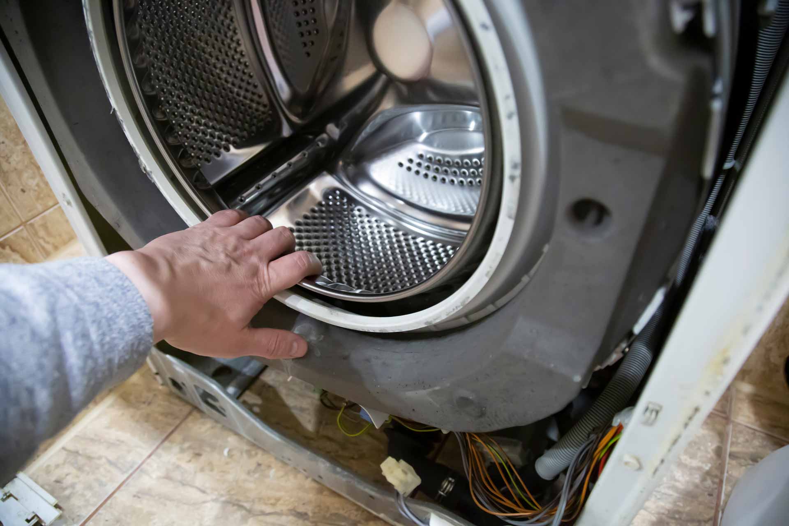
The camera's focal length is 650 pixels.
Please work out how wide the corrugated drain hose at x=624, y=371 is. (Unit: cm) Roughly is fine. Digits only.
3
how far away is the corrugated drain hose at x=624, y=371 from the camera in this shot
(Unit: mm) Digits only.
717
